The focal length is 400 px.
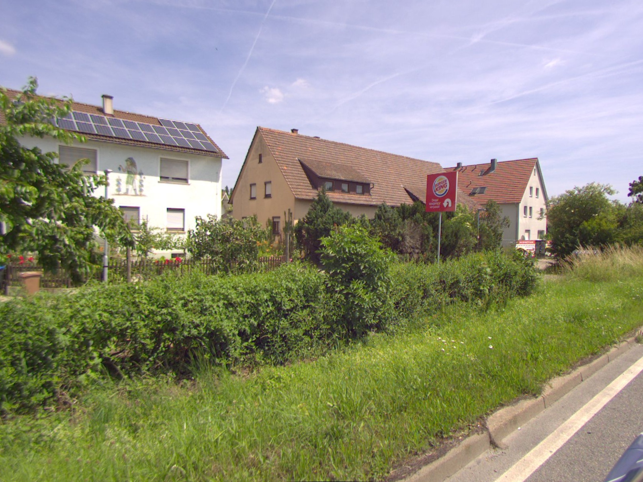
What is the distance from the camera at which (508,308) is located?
920 centimetres

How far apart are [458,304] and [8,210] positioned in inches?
305

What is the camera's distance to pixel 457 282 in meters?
9.36

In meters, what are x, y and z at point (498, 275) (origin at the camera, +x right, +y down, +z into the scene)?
(4.61, 0.86, 10.29)

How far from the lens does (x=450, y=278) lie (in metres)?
9.11

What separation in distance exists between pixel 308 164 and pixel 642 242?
21839mm

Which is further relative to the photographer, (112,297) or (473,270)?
(473,270)

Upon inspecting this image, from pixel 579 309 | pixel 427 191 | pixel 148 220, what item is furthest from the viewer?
pixel 148 220

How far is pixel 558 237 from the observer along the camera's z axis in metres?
25.3

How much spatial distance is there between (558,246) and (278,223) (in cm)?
1952

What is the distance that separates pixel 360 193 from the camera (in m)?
33.3

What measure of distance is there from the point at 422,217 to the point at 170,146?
51.4ft

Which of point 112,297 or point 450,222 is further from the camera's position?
point 450,222

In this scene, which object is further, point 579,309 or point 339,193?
point 339,193

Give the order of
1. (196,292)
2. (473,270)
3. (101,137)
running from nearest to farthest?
(196,292)
(473,270)
(101,137)

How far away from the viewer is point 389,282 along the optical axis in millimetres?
7168

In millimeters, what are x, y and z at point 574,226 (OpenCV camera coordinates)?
(16510, -907, 25556)

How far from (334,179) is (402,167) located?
42.4 feet

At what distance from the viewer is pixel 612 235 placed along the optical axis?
22591 mm

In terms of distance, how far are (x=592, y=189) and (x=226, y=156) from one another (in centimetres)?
2276

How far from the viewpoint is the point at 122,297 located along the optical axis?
4823 mm

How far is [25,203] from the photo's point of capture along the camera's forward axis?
20.1ft

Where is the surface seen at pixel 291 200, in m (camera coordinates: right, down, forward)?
(-2.17, -2.87, 29.31)
